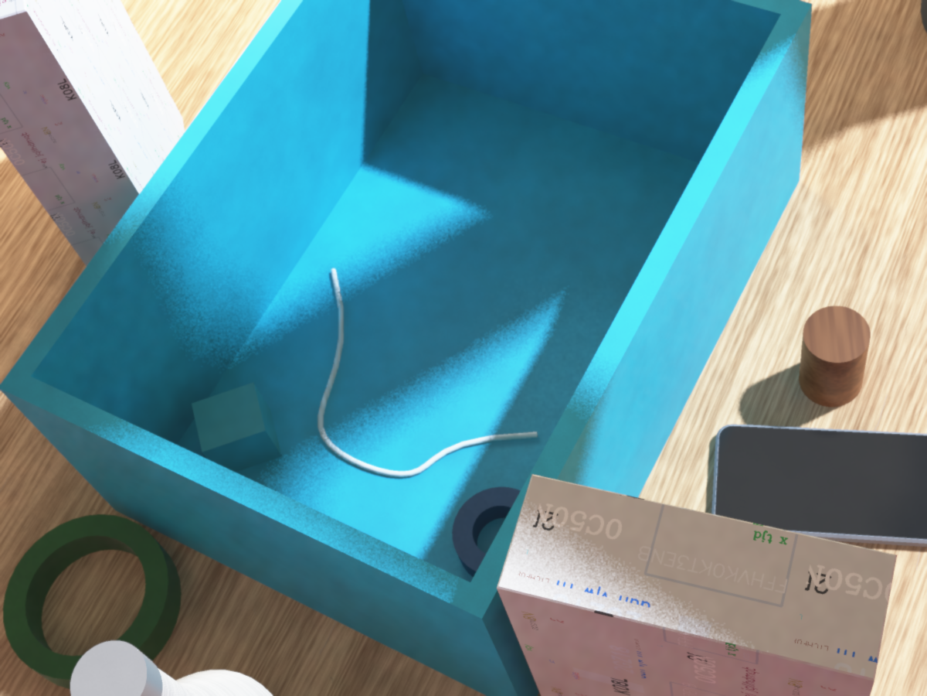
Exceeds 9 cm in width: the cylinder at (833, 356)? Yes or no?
No

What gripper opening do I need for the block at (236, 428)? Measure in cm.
Close to 4.8 cm.

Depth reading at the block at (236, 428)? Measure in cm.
Roughly 87.6 cm from the viewpoint.

